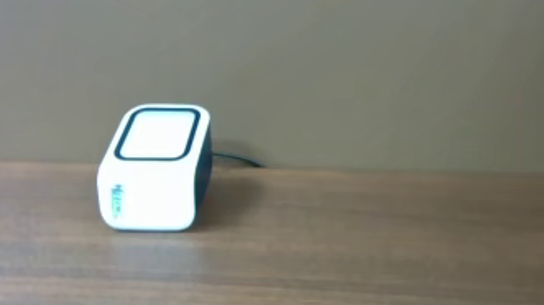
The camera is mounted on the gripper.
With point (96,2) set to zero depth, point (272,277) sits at -6.9 in.
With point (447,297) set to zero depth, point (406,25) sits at 6.7 in.
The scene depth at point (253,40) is 23.8 in.
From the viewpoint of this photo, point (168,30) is 24.3 in away.
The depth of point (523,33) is 21.9 in.
